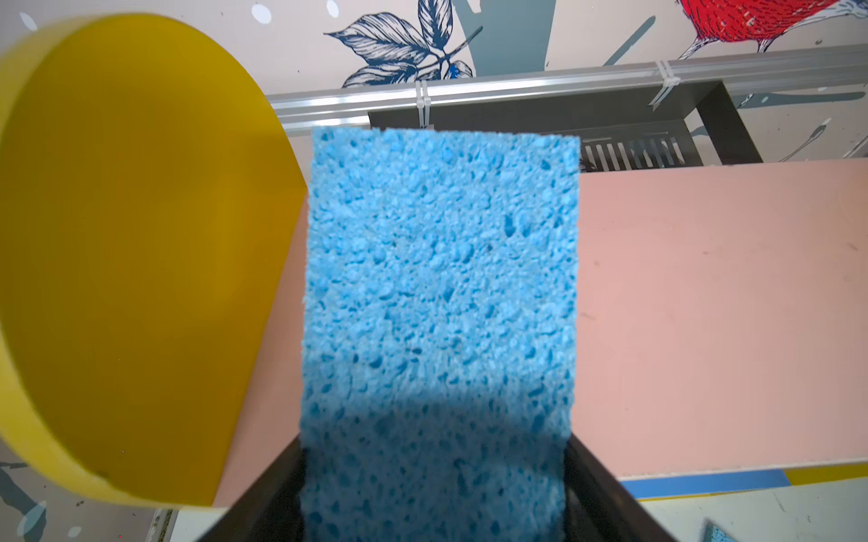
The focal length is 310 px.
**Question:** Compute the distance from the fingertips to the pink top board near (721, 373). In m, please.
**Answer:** The fingertips are 0.160 m from the pink top board near (721, 373).

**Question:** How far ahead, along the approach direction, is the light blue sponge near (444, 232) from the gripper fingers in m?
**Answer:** Close to 0.012 m.

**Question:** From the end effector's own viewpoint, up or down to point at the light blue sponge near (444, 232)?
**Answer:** Up.

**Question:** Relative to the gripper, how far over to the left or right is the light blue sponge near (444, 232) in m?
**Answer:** Roughly 0.003 m right.

